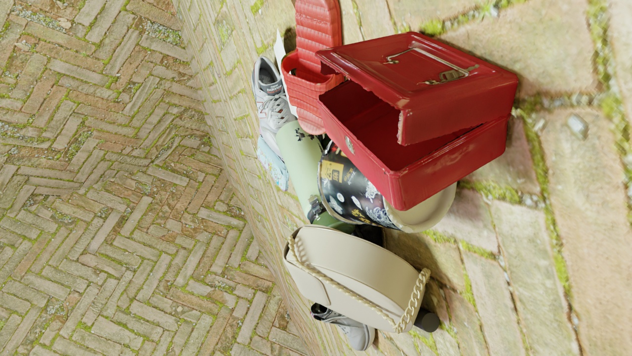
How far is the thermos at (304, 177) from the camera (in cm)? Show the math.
Edges: (293, 120), (338, 230)
Real size across the line of sight: about 20.7 cm
Apparent size = sqrt((338 - 293)^2 + (230 - 120)^2) = 119 px
Focal length: about 450 px
Depth = focal length * real size / apparent size = 450 * 20.7 / 119 = 78.3 cm
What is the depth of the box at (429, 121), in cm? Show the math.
Edges: (318, 105), (513, 105)
Real size across the line of sight: about 18.4 cm
Apparent size = 513 - 318 = 195 px
Depth = focal length * real size / apparent size = 450 * 18.4 / 195 = 42.5 cm
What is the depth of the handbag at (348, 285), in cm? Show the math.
Edges: (285, 246), (421, 306)
Real size across the line of sight: about 22.8 cm
Apparent size = sqrt((421 - 285)^2 + (306 - 246)^2) = 149 px
Depth = focal length * real size / apparent size = 450 * 22.8 / 149 = 68.9 cm
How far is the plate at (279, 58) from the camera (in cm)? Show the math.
Edges: (276, 29), (297, 117)
Real size across the line of sight: about 17.3 cm
Apparent size = sqrt((297 - 276)^2 + (117 - 29)^2) = 90 px
Depth = focal length * real size / apparent size = 450 * 17.3 / 90 = 86.5 cm
